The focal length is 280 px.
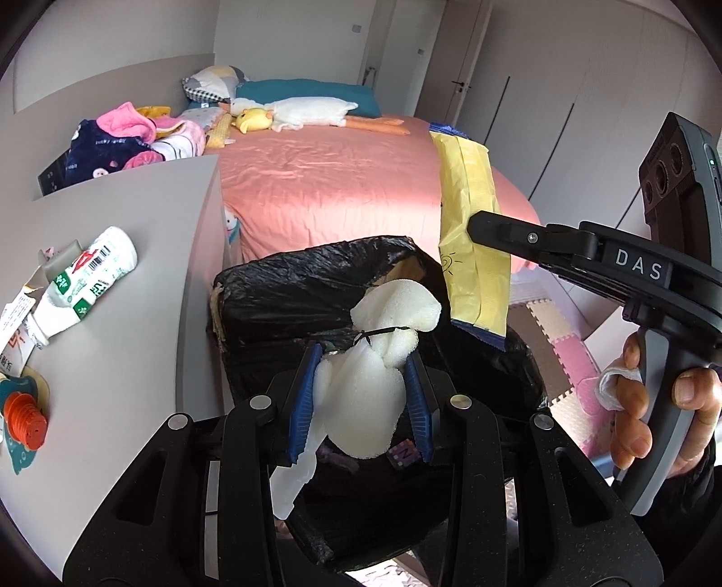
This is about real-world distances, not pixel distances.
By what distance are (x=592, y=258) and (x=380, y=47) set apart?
4385mm

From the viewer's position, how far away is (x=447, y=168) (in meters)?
0.153

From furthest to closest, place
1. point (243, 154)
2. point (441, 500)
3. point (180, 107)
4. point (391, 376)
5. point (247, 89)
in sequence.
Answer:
point (247, 89) → point (180, 107) → point (243, 154) → point (441, 500) → point (391, 376)

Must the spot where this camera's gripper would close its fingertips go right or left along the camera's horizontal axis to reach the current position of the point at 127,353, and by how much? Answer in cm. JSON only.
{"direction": "left", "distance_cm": 18.2}

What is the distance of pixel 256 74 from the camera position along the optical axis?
6.617ft

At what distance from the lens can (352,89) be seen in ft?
5.422

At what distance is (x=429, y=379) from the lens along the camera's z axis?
9.0 centimetres

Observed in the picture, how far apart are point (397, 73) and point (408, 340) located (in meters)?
4.551

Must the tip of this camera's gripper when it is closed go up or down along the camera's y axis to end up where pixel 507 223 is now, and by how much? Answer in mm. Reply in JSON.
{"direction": "up", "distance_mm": 67}

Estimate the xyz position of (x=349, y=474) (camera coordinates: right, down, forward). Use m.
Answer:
(-0.020, 0.283, 0.356)

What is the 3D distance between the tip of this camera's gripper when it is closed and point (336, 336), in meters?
0.411

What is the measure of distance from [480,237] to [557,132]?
86.06 inches

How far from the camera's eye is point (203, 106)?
134.7cm

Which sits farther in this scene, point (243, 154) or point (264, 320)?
point (243, 154)

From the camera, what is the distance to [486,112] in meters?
2.058

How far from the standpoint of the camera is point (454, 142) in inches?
6.13

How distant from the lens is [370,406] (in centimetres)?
9.5

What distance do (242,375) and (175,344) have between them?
0.157 meters

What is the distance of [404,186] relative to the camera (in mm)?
1054

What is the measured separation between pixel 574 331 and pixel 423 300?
1.849 meters

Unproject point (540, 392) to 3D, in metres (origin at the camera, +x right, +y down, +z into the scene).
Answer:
(0.225, 0.133, 0.283)

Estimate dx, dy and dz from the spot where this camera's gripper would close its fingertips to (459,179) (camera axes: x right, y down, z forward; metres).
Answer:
(0.057, -0.098, 0.017)

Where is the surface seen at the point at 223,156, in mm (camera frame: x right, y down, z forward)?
(-590, -556, 982)

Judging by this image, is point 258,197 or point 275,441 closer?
point 275,441

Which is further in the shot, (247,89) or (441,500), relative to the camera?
(247,89)

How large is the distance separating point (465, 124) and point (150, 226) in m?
2.933

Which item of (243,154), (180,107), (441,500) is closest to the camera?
(441,500)
